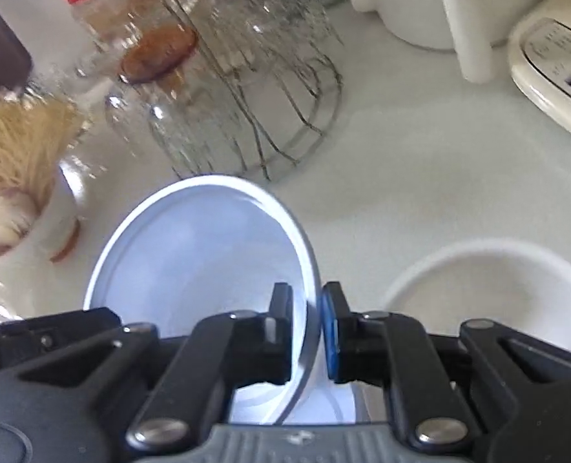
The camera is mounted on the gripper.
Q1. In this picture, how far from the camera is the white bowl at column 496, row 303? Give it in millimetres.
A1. 243 millimetres

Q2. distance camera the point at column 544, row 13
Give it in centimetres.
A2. 29.7 centimetres

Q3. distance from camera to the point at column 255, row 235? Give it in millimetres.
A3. 188 millimetres

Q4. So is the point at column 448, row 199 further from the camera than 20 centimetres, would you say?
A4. Yes

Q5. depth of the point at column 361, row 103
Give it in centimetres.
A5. 38.0 centimetres

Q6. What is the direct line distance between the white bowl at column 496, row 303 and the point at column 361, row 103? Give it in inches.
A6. 8.2 inches

